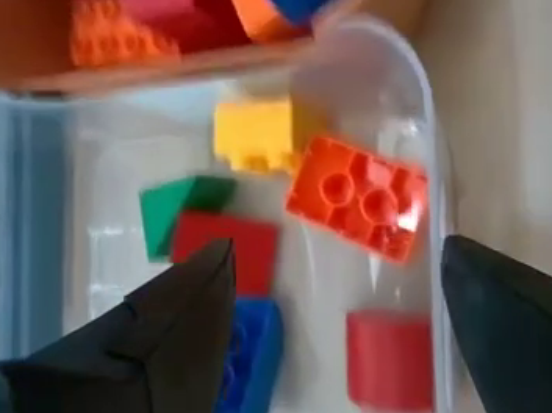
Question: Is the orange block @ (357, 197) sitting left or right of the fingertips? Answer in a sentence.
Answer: Measured against the claw, the orange block @ (357, 197) lies right.

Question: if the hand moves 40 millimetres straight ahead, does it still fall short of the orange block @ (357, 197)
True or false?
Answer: true

